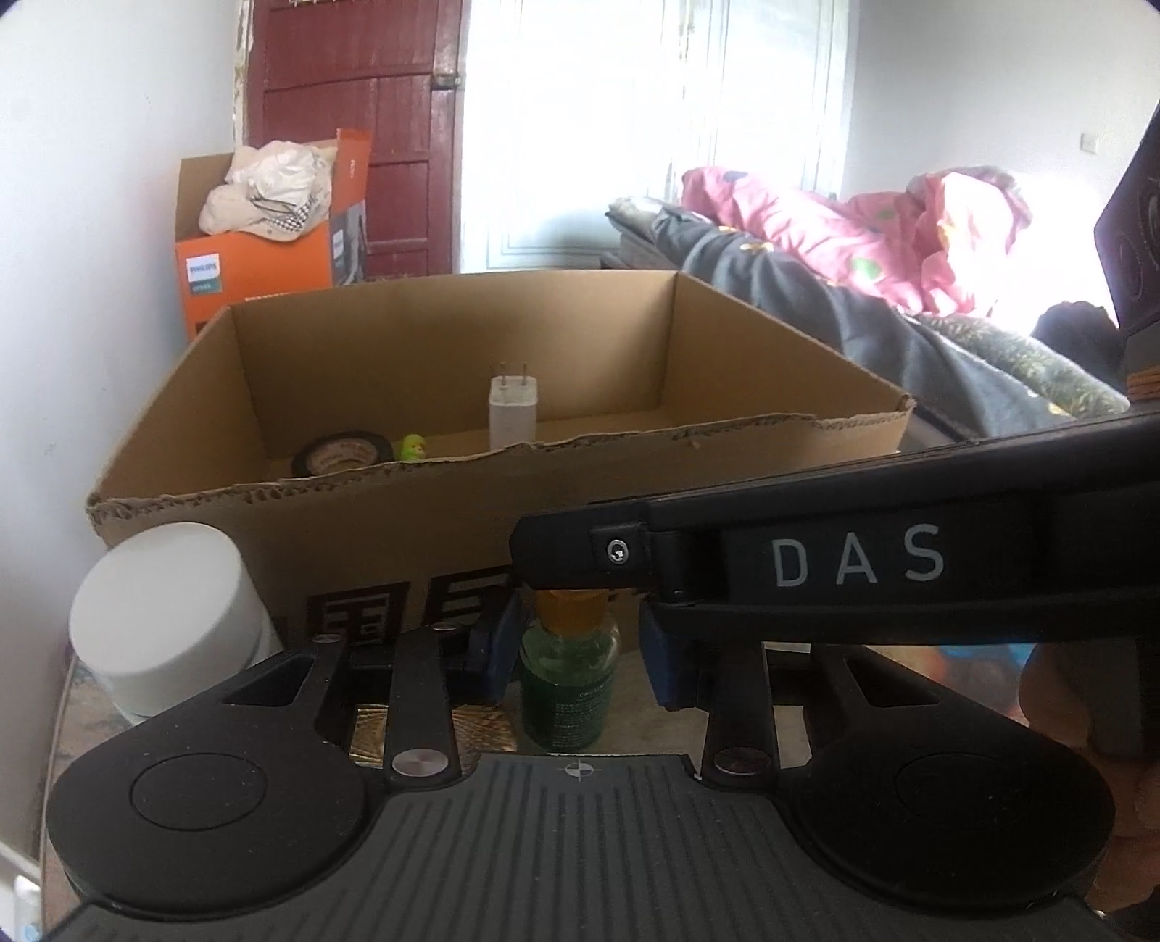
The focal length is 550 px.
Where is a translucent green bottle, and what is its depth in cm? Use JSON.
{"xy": [570, 652], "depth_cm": 14.6}
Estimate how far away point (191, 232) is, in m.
0.95
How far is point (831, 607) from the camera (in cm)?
5.2
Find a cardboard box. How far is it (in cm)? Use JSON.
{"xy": [235, 266], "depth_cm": 99.9}
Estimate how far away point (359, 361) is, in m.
0.32
